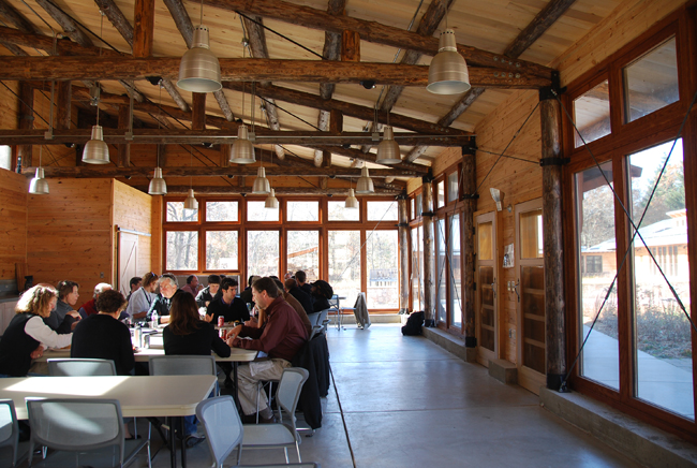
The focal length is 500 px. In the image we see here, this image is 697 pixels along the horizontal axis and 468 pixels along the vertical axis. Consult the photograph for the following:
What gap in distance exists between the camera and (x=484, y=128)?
7.51 metres

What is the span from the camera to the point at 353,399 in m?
5.57

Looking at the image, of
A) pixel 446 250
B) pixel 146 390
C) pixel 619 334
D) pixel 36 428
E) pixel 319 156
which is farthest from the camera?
pixel 319 156

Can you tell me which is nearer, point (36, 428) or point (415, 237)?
point (36, 428)

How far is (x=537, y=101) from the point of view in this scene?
5715mm

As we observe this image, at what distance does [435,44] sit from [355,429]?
386 cm

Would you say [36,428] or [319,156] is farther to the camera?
[319,156]

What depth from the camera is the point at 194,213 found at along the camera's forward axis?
1346 cm

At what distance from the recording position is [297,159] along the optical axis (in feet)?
42.8

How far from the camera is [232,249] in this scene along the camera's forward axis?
1340 centimetres

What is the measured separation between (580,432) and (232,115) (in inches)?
323

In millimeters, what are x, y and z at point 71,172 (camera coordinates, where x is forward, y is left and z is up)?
(10273, 5648, 1256)

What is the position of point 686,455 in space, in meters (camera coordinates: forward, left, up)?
(3.34, -2.24, -1.47)

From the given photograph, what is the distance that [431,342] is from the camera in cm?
959

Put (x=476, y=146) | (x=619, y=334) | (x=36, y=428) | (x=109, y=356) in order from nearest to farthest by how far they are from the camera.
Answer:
1. (x=36, y=428)
2. (x=109, y=356)
3. (x=619, y=334)
4. (x=476, y=146)

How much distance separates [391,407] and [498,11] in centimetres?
406

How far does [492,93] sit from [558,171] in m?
1.82

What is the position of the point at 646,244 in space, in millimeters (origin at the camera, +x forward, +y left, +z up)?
(4055, -2393, -82)

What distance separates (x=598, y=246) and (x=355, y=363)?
4.12 m

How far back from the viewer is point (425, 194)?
10.7 m

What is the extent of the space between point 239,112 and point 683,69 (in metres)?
8.32

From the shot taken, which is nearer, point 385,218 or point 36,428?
point 36,428

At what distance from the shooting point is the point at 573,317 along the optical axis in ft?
16.8
